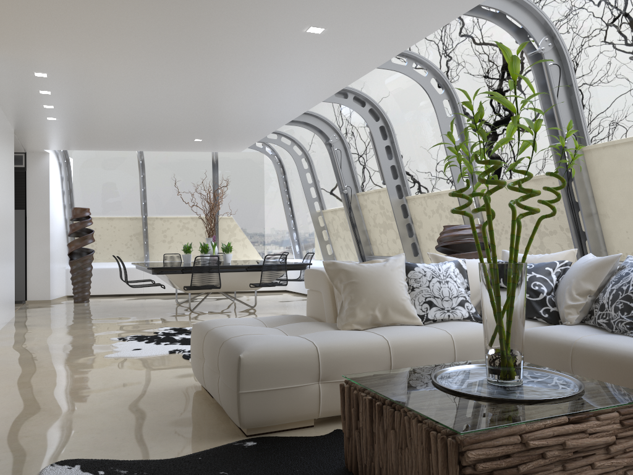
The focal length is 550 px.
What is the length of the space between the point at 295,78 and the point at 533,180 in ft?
9.21

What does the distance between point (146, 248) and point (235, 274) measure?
178 inches

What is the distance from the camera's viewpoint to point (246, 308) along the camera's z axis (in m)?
9.19

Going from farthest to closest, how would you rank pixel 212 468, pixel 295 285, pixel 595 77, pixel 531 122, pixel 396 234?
pixel 295 285 → pixel 396 234 → pixel 595 77 → pixel 212 468 → pixel 531 122

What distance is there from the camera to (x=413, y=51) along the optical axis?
20.5 feet

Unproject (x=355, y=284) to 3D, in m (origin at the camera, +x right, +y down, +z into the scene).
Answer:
(0.26, 0.31, 3.70)

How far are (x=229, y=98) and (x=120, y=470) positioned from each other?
206 inches

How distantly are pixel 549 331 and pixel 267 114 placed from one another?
17.8 ft

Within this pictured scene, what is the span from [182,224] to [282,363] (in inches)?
381

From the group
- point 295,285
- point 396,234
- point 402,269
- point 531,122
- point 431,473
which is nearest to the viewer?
point 431,473

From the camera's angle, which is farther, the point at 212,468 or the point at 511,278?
the point at 212,468

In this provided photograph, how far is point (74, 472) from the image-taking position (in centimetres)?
249

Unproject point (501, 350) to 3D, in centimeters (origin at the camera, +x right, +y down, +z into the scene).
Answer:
(78, 48, 231)

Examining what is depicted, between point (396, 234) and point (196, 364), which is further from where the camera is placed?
point (396, 234)

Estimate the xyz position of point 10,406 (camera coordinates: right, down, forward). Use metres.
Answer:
(-2.00, 1.11, 3.59)

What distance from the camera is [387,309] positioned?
363 cm

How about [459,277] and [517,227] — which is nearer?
[517,227]

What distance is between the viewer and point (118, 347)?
5644 millimetres

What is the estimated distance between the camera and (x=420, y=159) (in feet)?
24.9

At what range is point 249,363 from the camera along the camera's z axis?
289 cm

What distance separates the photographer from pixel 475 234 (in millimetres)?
2424

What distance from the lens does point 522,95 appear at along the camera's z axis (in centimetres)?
568

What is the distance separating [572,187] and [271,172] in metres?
7.79
